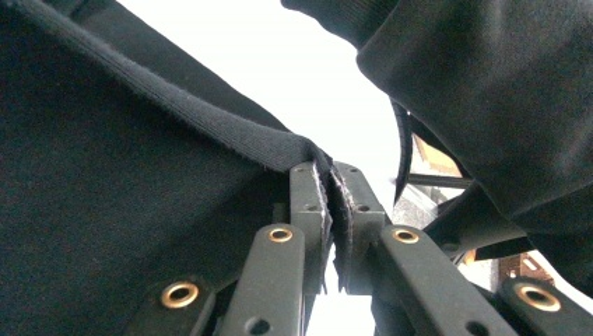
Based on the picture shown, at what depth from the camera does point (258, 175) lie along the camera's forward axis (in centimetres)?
17.6

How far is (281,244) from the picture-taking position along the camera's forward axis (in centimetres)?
6.9

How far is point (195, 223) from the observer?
16.3cm

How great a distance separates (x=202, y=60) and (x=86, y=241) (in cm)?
16.0

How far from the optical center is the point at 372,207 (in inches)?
3.20

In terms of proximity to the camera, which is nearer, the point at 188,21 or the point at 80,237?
the point at 80,237

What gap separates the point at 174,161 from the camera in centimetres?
16.7

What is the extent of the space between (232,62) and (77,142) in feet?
0.45

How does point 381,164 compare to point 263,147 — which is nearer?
point 263,147

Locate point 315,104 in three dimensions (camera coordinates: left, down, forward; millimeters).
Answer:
(-18, -60, 286)

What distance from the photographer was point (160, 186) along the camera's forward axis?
0.16 meters

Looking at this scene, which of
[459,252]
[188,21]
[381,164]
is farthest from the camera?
[459,252]

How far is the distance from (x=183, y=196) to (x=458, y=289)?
140 mm

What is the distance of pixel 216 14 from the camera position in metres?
0.27

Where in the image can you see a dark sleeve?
(490, 90)

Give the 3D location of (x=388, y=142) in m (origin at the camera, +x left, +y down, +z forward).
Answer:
(-0.097, -0.028, 0.323)

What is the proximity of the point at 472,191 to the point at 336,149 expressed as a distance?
207 mm

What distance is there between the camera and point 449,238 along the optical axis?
0.40 m
